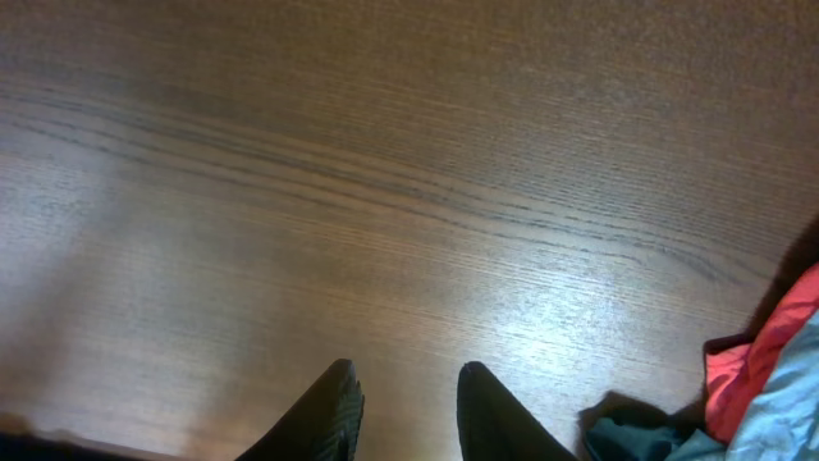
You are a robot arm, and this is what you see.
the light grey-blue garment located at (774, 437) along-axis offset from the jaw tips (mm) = 114
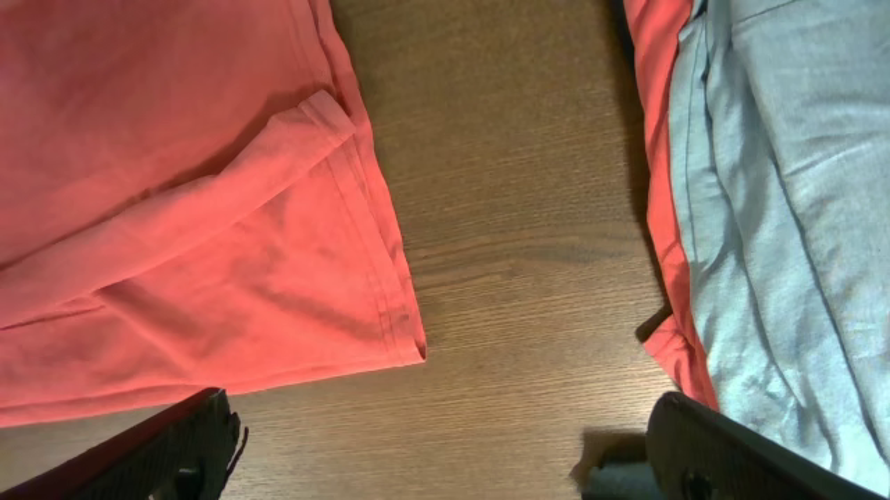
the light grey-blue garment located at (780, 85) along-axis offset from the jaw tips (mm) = 134
